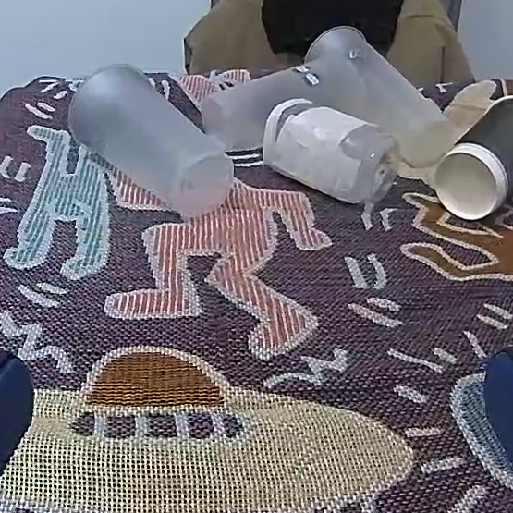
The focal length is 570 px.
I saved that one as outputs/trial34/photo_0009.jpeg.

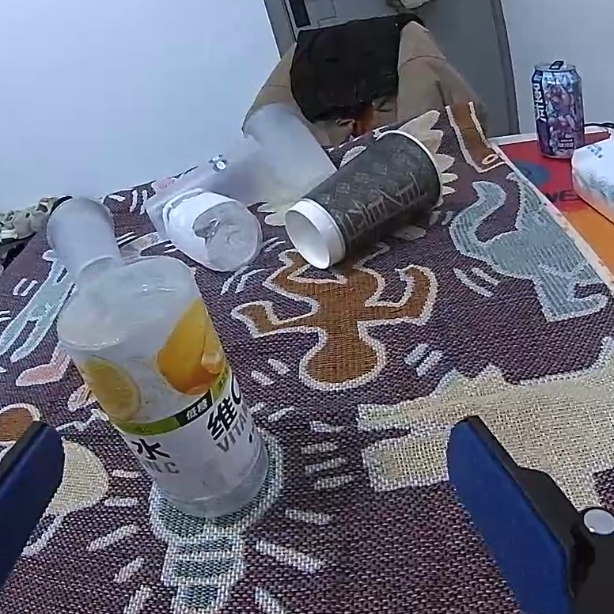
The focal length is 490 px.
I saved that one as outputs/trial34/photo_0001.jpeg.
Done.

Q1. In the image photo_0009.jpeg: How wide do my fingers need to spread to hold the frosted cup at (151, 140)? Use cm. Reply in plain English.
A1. Maybe 7.0 cm.

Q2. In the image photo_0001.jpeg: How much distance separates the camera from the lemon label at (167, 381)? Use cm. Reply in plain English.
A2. Approximately 18.9 cm.

